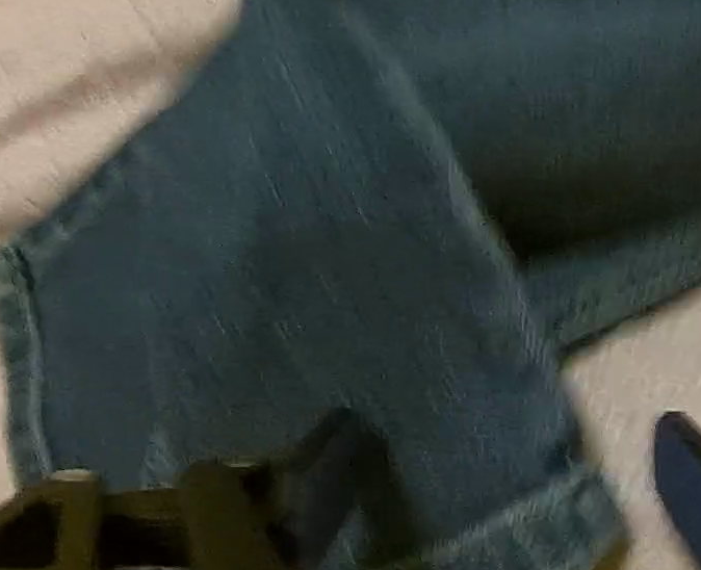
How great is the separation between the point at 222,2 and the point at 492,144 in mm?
153

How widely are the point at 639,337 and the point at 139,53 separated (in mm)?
222

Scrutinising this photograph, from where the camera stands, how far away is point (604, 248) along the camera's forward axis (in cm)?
19.9

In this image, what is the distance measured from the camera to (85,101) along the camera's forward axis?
30.6cm

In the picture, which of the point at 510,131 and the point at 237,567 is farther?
the point at 510,131

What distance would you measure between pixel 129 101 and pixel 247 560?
0.249m

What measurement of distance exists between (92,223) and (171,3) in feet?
0.312

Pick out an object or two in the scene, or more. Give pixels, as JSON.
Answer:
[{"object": "jeans", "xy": [627, 30]}]

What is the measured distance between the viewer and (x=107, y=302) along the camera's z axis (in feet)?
0.883

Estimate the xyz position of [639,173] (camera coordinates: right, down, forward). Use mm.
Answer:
(73, -29, 187)

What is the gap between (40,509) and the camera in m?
0.096

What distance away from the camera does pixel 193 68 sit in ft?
0.913

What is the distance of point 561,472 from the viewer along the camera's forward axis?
0.560ft

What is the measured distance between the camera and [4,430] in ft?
0.937

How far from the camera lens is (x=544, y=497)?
171mm

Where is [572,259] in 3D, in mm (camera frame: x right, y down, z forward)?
(59, -7, 201)
